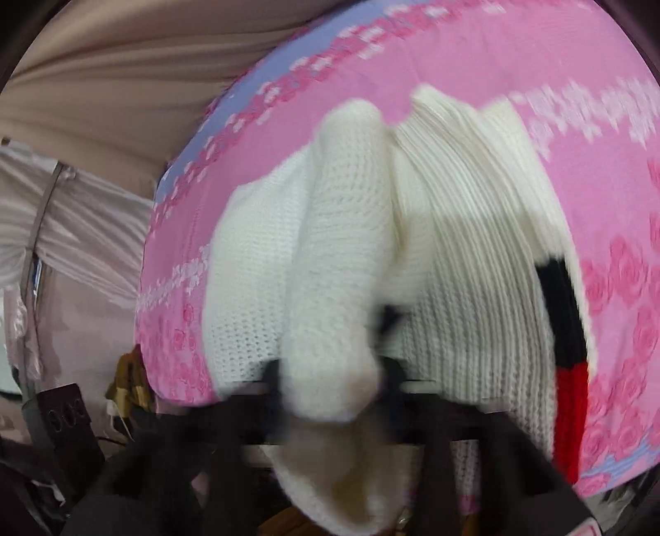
**Question:** Could you estimate how far the point at (139, 373) is from the camera?
**Answer:** 0.531 meters.

**Question:** Could you estimate how far the ribbed white knit near (474, 297) is from the camera?
**Answer:** 0.131 meters.

**Question:** Could you estimate how far the point at (132, 302) is from the camera?
**Answer:** 0.669 meters.

